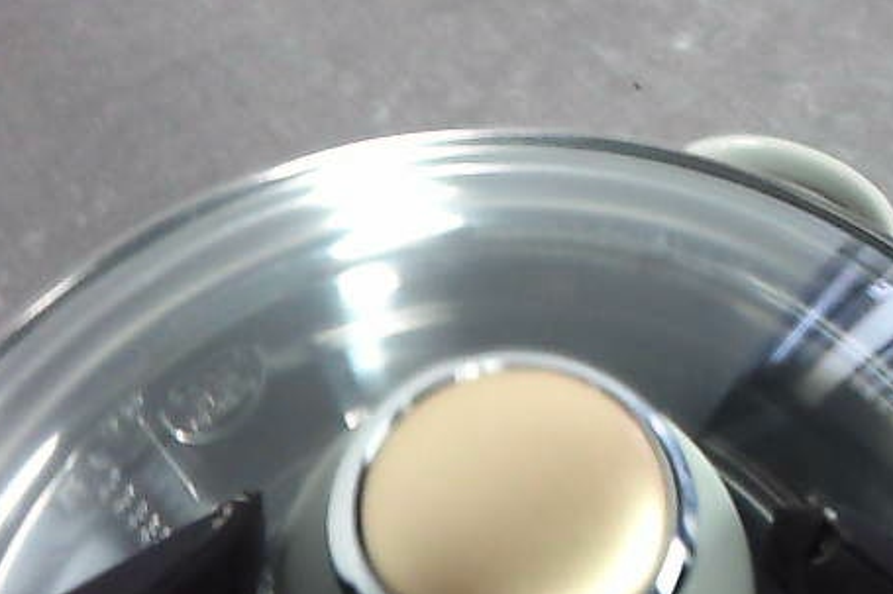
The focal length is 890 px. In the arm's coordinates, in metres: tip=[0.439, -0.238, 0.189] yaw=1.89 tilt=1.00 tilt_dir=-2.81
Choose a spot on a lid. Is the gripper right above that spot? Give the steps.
Lid: at (189, 375)
Where the gripper would land: (524, 518)
Offset right in the image ≈ -0.076 m
Offset up in the image ≈ 0.056 m
Image right, in the arm's axes = (cos(yaw), sin(yaw)) = (cos(1.89), sin(1.89)) = (-0.314, 0.949)
Image up, in the arm's axes = (-sin(yaw), cos(yaw)) = (-0.949, -0.314)
Move = offset right × image right + offset up × image up = -0.076 × (-0.314, 0.949) + 0.056 × (-0.949, -0.314) = (-0.029, -0.090) m
Target = tip + move = (0.439, -0.238) + (-0.029, -0.090) = (0.410, -0.328) m
Distance to move = √((-0.029)² + (-0.090)²) = 0.095 m
Lined up (within 0.02 m)? 0.095 ≥ 0.02, so no
